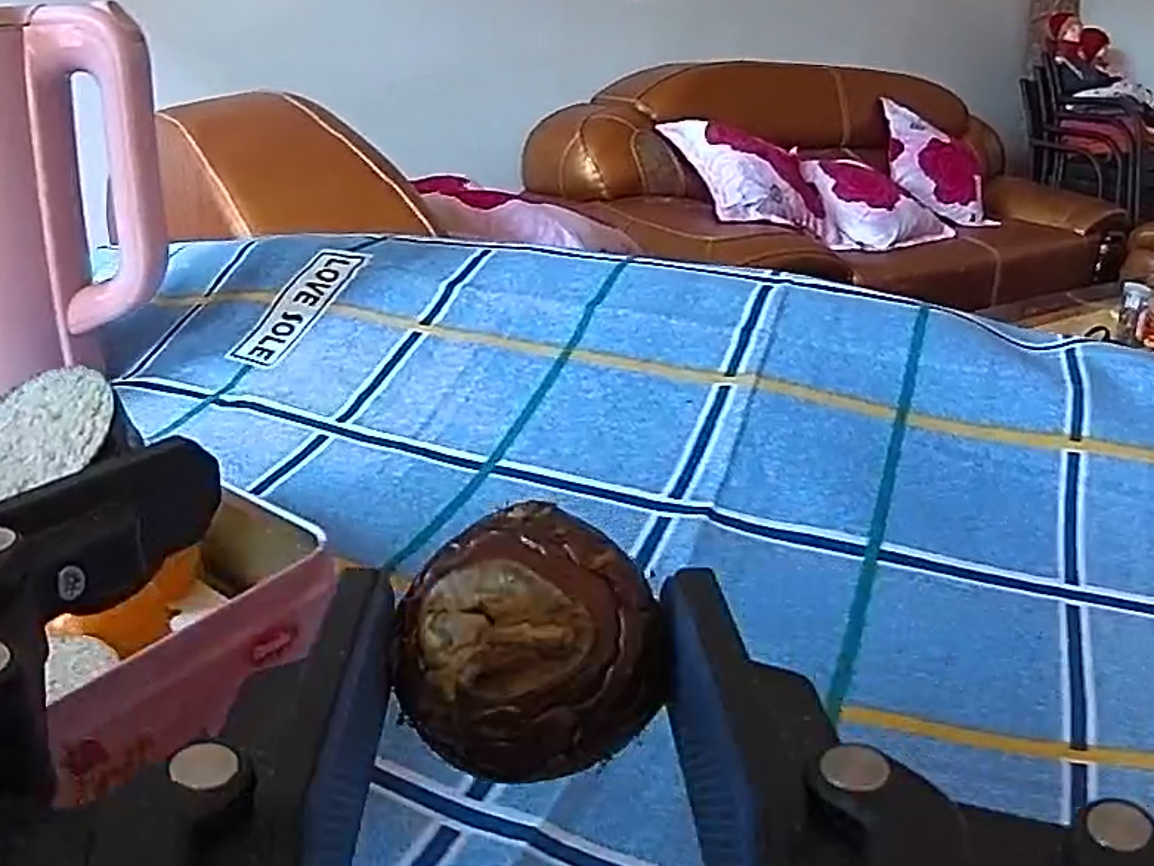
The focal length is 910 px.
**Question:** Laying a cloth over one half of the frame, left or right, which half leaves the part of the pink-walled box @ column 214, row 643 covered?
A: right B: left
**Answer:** B

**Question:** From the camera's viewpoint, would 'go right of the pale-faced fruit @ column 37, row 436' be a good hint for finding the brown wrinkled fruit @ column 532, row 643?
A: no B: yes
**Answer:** B

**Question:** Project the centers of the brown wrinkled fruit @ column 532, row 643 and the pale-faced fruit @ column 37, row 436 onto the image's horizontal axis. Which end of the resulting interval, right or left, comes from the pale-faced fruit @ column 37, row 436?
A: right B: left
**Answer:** B

